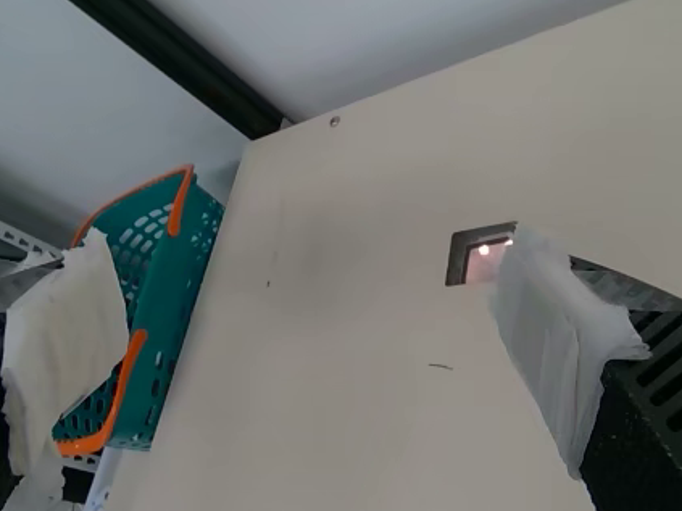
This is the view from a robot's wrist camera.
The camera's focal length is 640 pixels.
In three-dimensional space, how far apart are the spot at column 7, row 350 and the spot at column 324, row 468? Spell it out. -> Four hundred seventy-eight millimetres
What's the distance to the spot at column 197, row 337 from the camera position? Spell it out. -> Seven hundred forty-six millimetres
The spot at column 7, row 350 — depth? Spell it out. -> Eighty-seven millimetres
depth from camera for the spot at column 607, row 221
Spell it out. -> Four hundred fifty-seven millimetres
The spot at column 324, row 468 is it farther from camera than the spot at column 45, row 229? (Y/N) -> N
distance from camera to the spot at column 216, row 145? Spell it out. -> Nine hundred ninety-three millimetres
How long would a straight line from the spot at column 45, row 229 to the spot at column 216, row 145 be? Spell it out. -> Seven hundred thirty-two millimetres
